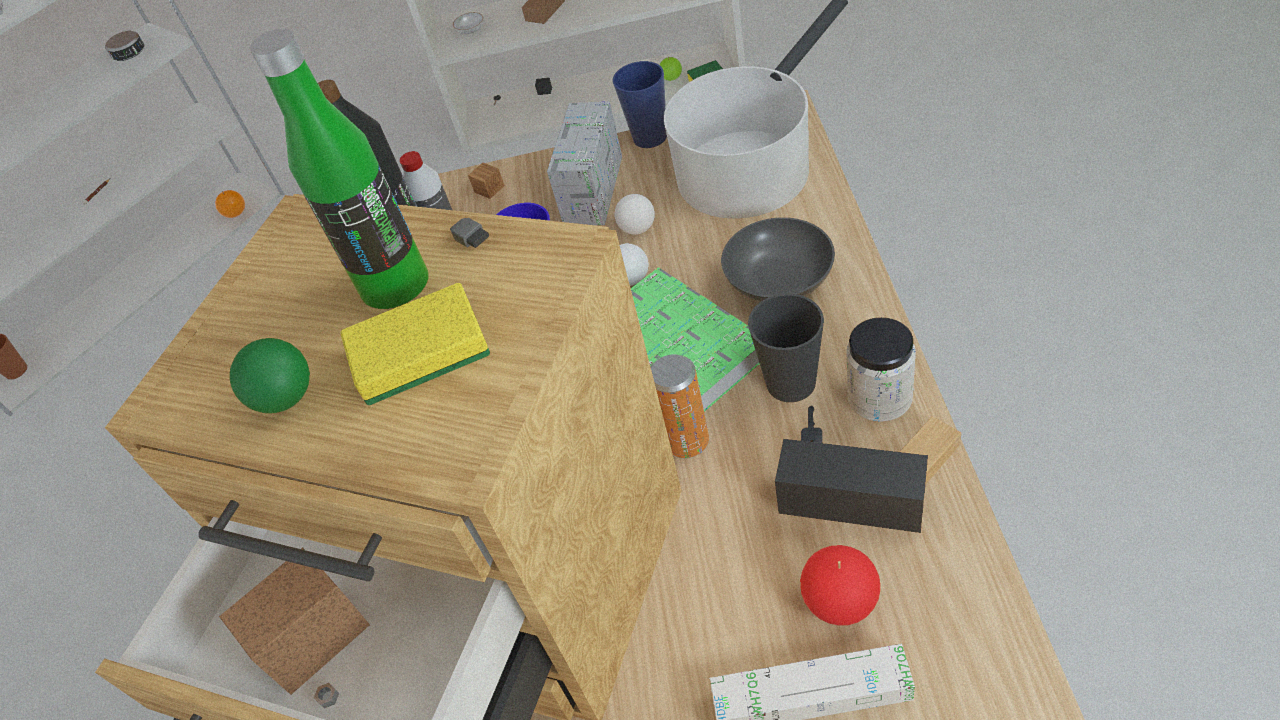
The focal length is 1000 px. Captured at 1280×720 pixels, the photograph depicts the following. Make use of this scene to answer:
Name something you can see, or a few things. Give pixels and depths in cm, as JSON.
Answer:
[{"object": "sponge", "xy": [413, 344], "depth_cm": 75.1}, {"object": "jar", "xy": [880, 369], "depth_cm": 107.9}]

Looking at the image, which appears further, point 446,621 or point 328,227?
point 446,621

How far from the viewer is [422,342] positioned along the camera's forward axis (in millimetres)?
751

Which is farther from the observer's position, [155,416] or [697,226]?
[697,226]

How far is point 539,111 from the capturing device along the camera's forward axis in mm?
2864

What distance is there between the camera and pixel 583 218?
4.742 ft

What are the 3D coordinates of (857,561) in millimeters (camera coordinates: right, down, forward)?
(212, 196, 971)

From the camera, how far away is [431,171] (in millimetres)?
1424

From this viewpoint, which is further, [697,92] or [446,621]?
[697,92]

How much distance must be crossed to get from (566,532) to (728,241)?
0.61m

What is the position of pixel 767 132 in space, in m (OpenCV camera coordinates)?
(0.194, -0.346, 1.516)

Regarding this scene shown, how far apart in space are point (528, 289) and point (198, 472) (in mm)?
289

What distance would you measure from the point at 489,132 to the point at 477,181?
138.6 centimetres

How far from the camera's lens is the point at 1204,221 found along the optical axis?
7.231ft

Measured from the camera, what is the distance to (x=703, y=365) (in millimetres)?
1208

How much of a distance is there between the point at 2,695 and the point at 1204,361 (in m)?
2.45

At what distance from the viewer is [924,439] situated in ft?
3.60

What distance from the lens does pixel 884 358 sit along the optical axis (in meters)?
1.07
